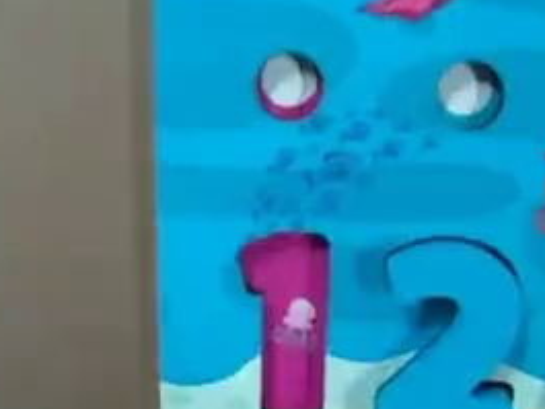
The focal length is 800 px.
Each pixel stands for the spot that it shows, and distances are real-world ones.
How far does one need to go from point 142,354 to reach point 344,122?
0.207 ft

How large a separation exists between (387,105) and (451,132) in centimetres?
1.3

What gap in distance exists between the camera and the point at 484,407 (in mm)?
150

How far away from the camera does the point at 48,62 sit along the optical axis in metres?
0.159

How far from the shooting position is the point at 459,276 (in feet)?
0.489

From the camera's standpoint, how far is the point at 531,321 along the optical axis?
153 millimetres

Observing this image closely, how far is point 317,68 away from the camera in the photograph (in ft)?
0.497

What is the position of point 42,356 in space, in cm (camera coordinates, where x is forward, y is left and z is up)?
(16.7, 4.8, -3.2)

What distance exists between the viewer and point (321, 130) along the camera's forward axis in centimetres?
15.2

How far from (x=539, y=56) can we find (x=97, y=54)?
83 millimetres

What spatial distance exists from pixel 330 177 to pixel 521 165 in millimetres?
36

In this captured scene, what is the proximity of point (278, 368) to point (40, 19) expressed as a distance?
0.081m

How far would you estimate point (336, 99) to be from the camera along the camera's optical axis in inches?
5.94

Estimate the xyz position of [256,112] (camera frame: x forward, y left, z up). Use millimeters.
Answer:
(152, 3, 17)

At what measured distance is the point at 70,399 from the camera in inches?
6.62

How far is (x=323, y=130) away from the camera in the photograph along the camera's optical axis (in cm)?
15.2

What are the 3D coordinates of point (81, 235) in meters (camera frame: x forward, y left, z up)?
(0.163, 0.038, -0.007)
